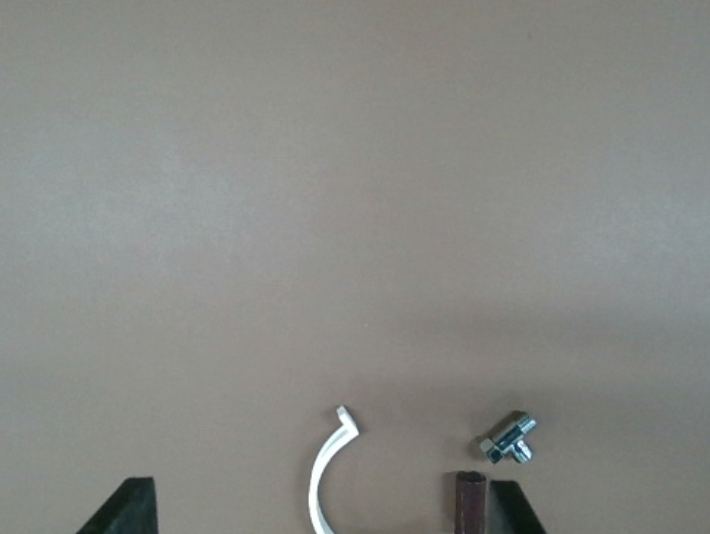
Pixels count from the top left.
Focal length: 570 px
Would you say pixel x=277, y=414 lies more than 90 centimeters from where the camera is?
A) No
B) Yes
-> A
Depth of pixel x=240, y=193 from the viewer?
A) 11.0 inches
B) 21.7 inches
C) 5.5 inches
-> B
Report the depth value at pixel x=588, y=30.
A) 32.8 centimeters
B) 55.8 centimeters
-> B
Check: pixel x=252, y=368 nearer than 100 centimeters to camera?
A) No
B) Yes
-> B
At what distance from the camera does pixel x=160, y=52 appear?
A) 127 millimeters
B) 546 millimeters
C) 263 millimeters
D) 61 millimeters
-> B
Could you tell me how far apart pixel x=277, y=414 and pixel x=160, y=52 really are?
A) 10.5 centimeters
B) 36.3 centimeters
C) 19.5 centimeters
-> B
